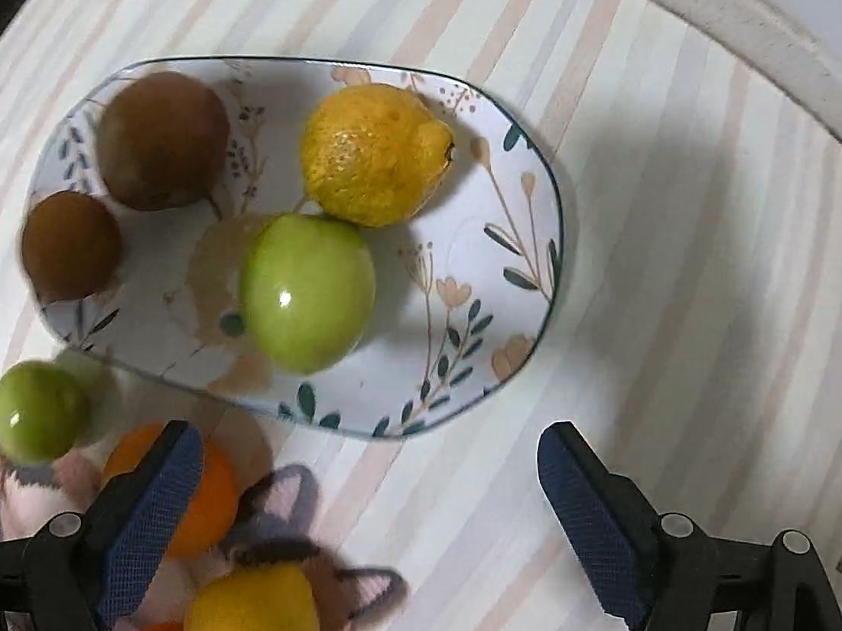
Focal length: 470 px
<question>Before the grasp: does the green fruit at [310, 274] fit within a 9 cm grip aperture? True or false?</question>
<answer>True</answer>
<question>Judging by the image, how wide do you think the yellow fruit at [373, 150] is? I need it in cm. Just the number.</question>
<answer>5.2</answer>
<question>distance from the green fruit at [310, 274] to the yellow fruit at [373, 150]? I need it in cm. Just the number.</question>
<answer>4.8</answer>
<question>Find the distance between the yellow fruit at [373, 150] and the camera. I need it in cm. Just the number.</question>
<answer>15.8</answer>
